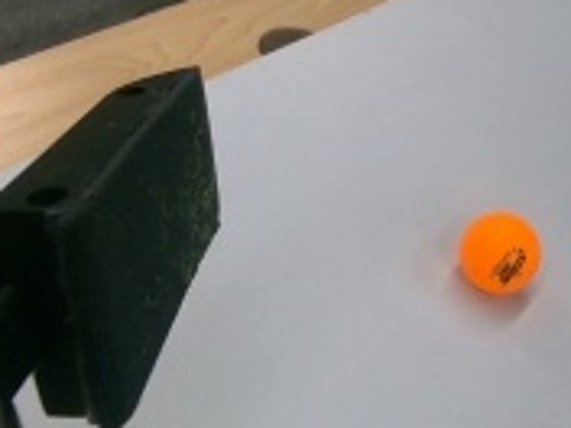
- the spot at pixel [556, 368] observed depth (inches): 12.5
- the spot at pixel [167, 254] depth (inches): 3.7
- the spot at pixel [426, 316] to the spot at pixel [400, 24] straight line (inches): 9.9
- the spot at pixel [426, 316] depth estimate (inches): 13.2
- which nearer the spot at pixel [475, 21] vs the spot at pixel [455, 419]: spot at pixel [455, 419]
- depth to the spot at pixel [400, 24] (inches): 19.7
- the spot at pixel [433, 173] depth (from camera) (inches): 15.7
